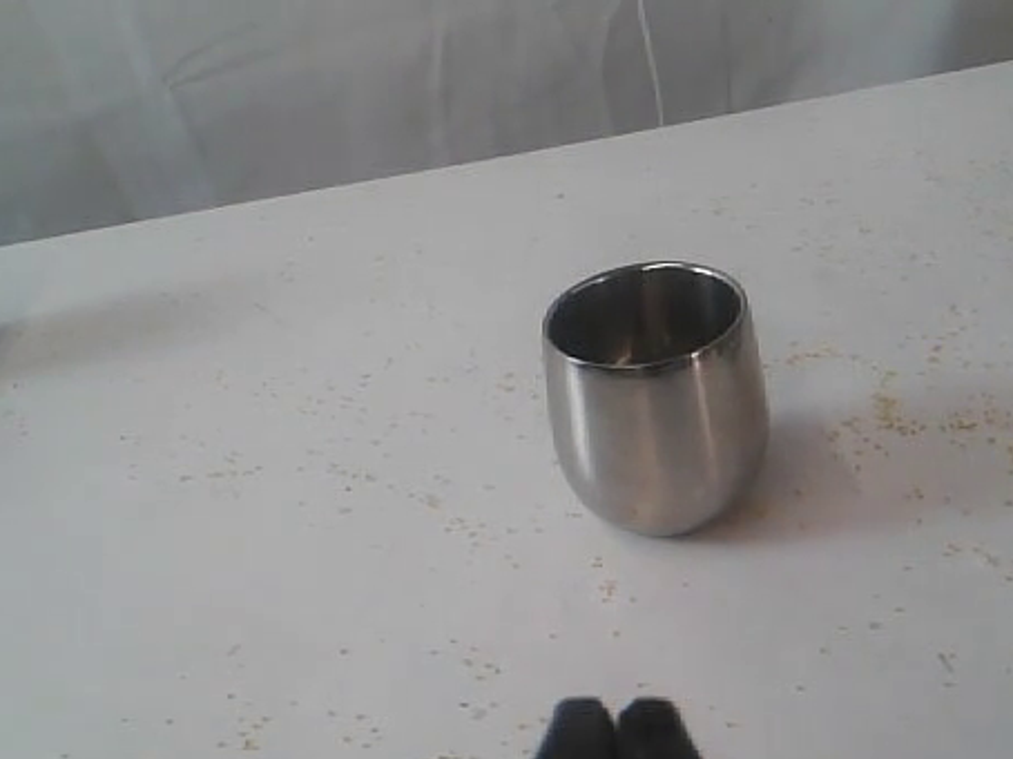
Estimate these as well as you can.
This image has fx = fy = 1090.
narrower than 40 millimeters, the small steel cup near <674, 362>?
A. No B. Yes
A

